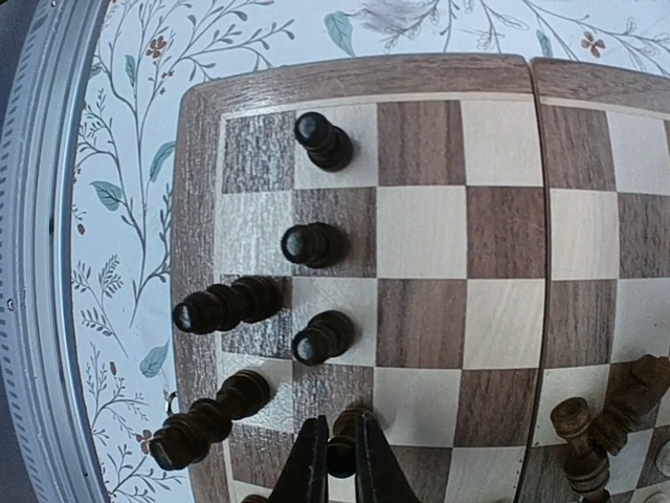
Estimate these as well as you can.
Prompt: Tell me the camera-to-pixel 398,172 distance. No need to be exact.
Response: 12 centimeters

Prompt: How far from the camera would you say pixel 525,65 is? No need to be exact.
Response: 11 centimeters

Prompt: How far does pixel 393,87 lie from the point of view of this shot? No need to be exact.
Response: 12 centimeters

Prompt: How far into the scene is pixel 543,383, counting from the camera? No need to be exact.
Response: 10 centimeters

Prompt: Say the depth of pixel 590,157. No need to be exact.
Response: 10 centimeters

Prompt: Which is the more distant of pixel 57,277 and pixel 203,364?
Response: Pixel 57,277

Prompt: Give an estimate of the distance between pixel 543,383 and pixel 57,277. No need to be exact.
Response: 27 centimeters

